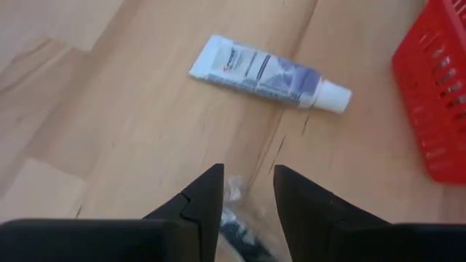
Could you tell me how long the white toothpaste tube is in the real world?
10.0 centimetres.

I'm about to grab the white toothpaste tube. How wide is it?
2.7 centimetres.

Depth of the white toothpaste tube from the viewer?
15.6 centimetres.

